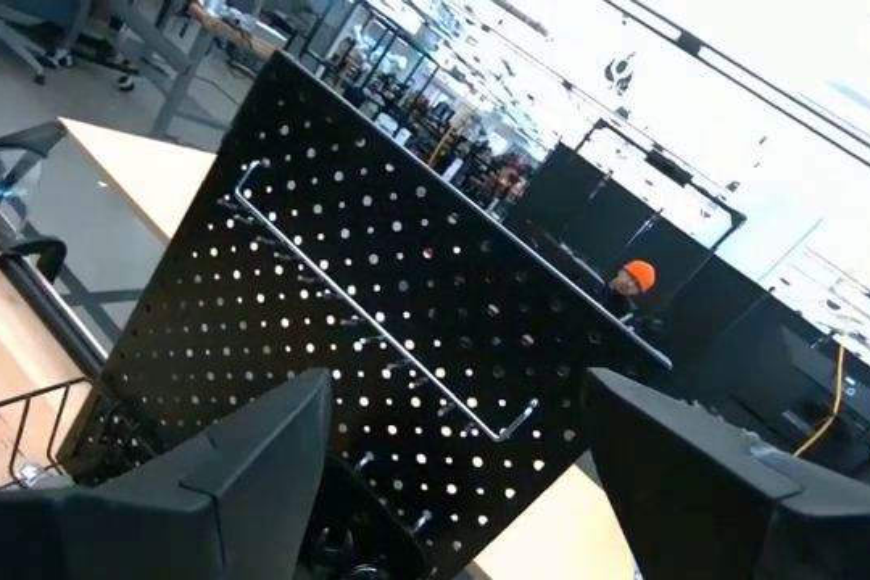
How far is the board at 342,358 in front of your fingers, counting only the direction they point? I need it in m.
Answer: 0.205
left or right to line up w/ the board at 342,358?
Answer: left
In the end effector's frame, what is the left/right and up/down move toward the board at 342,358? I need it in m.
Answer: left by 0.052; down by 0.103
